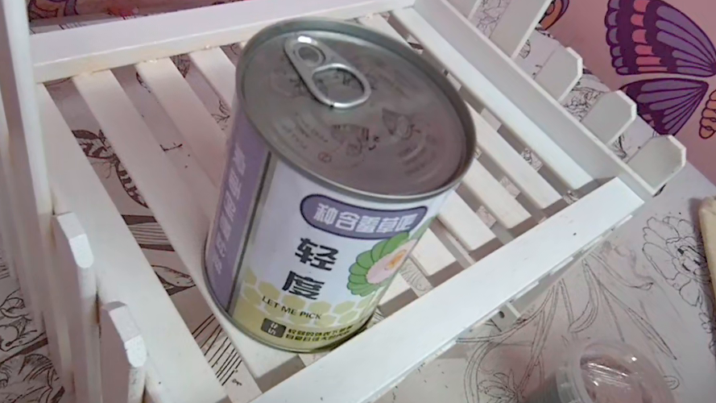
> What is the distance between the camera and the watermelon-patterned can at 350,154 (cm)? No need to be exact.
15 centimeters
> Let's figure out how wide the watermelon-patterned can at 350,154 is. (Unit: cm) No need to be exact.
6 centimeters
